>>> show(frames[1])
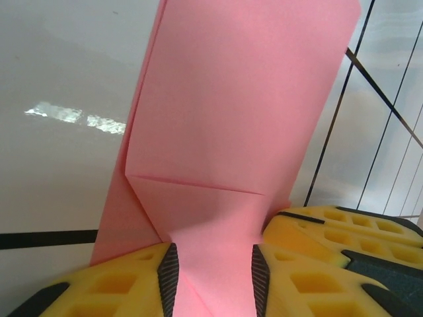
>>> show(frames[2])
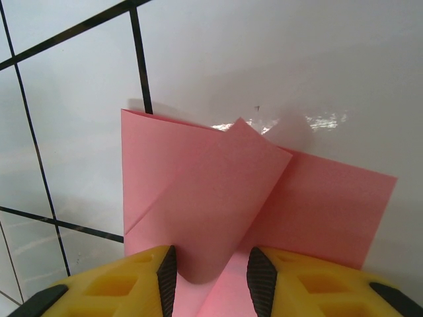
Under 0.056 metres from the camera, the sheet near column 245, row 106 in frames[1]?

no

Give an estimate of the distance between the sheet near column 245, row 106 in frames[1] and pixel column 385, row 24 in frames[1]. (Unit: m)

0.134

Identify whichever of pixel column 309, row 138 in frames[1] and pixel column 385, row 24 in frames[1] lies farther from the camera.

pixel column 385, row 24 in frames[1]

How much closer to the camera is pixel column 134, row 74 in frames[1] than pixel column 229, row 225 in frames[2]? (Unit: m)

0.020

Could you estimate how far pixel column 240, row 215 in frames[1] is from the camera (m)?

0.115

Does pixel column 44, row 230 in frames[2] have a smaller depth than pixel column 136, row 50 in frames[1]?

no

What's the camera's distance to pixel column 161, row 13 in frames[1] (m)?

0.069

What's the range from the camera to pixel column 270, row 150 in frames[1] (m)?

0.117

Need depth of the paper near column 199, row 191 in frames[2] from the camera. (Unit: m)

0.092

